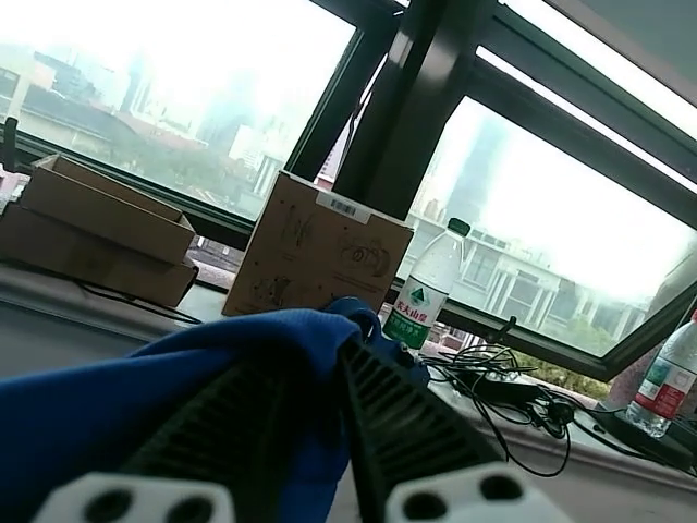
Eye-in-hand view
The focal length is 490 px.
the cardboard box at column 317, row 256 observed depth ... 60 cm.
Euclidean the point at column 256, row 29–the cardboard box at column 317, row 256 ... 39 cm.
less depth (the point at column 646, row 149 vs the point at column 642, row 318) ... The point at column 646, row 149.
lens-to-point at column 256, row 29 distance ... 74 cm.
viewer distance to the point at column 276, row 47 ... 76 cm.
